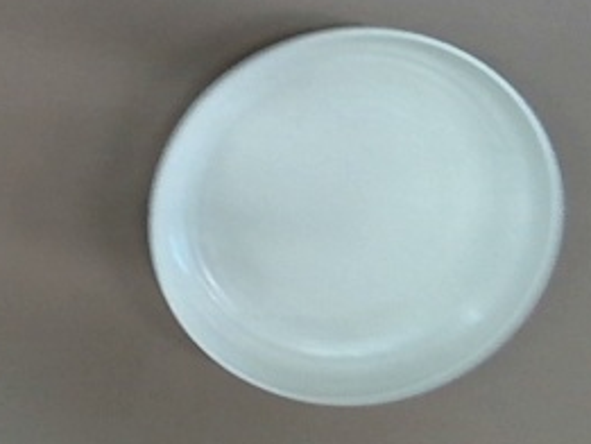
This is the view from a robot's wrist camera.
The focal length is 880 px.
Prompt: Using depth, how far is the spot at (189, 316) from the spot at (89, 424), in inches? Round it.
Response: Roughly 4 inches.

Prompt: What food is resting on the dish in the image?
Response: There is no food on the dish; it is empty.

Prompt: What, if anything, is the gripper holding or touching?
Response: No gripper is visible in the photo, and nothing is seen being held or touched by one.

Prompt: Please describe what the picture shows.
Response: The picture shows a pale, round plate with a raised rim on a plain brownish-grey surface.

